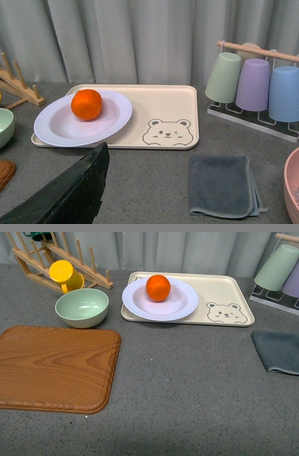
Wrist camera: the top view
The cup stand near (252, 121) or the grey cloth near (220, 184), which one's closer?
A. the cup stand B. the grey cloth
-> B.
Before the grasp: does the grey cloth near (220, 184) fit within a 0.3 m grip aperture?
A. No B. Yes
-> B.
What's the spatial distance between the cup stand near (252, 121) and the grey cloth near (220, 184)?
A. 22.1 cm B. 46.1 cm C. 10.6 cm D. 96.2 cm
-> A.
